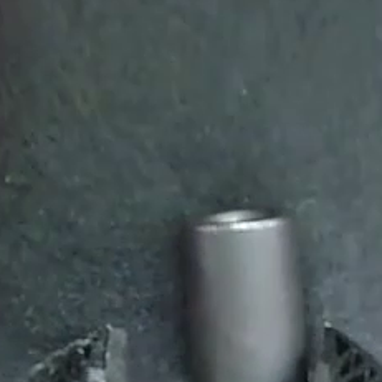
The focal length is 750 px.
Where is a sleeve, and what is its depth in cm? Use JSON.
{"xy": [247, 316], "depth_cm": 13.1}
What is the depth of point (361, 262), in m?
0.144
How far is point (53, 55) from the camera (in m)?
0.136
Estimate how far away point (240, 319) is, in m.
0.131
